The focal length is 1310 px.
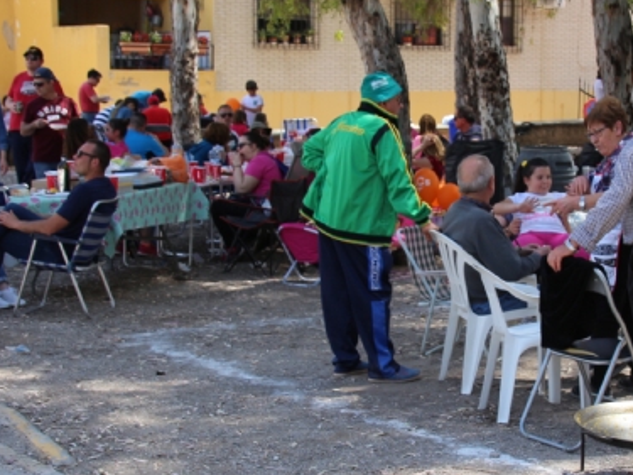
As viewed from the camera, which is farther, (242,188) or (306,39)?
(306,39)

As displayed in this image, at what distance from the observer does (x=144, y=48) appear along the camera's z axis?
30290mm

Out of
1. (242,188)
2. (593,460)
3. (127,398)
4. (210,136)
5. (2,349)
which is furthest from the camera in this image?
(210,136)

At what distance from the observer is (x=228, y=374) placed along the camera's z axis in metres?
8.26

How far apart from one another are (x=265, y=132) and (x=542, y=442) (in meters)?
7.45

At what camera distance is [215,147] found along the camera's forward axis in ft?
46.6

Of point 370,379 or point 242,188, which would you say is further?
point 242,188

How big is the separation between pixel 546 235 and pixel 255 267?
4.89m

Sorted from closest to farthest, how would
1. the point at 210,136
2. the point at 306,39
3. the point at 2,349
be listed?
the point at 2,349, the point at 210,136, the point at 306,39

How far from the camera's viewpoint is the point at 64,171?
11834mm

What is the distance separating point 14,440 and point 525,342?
2.66 meters

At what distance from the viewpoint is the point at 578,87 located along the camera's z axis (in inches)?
1332

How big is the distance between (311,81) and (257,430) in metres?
24.7

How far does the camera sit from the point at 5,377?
27.2 ft

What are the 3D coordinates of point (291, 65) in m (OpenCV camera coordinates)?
(-0.58, -4.02, 30.85)

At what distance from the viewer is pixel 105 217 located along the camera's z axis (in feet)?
34.0

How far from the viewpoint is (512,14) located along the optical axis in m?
33.0

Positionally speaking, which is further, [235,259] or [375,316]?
[235,259]

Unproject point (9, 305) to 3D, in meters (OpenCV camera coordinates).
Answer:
(-2.41, 0.54, 10.58)

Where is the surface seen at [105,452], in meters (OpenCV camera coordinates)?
(-1.04, 1.06, 6.58)

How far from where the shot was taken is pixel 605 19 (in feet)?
48.7

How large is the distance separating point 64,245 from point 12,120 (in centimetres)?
619

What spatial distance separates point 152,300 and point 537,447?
17.5 feet
